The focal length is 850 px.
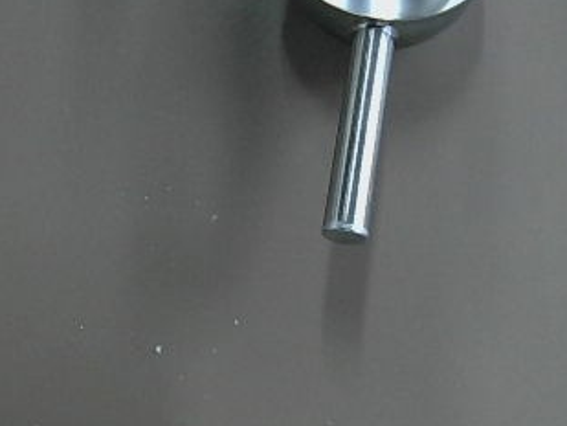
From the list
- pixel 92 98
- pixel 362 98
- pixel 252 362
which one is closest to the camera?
pixel 362 98

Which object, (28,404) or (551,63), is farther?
(551,63)

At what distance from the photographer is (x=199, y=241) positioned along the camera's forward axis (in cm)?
39.3

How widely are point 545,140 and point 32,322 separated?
0.25m

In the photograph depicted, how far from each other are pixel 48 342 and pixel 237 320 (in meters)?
0.09

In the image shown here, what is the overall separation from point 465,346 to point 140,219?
0.16 metres

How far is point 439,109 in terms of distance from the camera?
0.41 meters

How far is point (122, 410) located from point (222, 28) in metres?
0.19

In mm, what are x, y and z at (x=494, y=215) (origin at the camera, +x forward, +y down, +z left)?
(397, 1, -98)

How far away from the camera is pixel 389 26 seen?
0.37 metres

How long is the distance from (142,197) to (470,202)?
0.15 meters

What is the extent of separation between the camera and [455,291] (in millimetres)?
389

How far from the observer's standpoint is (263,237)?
1.291 feet

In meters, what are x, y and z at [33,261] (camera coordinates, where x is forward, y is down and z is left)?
(0.390, 0.023, 0.116)

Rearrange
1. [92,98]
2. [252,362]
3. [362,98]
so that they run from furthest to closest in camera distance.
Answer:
[92,98] > [252,362] > [362,98]

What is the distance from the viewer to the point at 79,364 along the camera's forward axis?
380 millimetres

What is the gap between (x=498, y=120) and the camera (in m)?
0.41

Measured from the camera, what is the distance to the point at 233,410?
37.7 cm

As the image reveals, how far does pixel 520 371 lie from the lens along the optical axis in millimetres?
382

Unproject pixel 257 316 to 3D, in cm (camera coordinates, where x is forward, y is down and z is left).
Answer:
(38.6, 4.7, 1.2)

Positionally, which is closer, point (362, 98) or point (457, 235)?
point (362, 98)

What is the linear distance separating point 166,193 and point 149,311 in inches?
2.19
